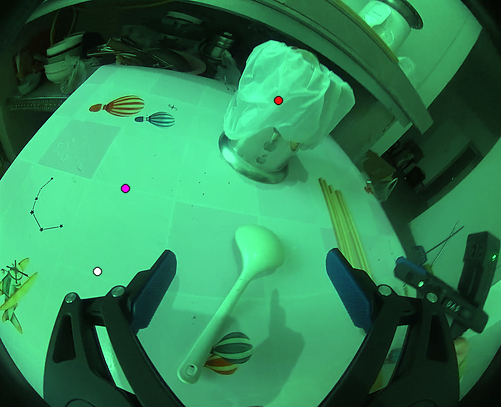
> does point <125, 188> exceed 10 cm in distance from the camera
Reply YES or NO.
YES
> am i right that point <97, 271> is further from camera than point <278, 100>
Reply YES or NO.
NO
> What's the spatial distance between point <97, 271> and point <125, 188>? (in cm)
9.2
